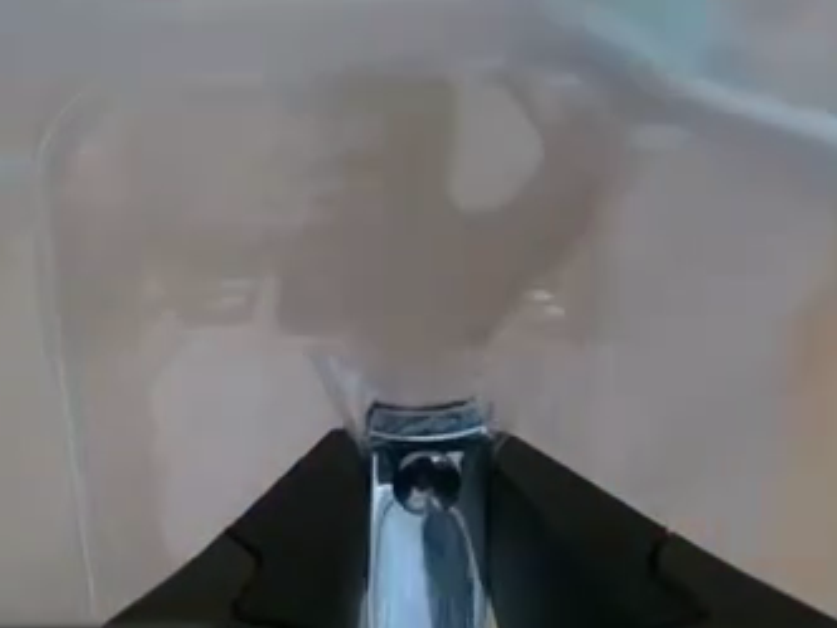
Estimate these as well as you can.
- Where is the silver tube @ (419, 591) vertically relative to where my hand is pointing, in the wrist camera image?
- 1.3 centimetres down
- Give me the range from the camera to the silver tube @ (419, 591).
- around 10.7 centimetres
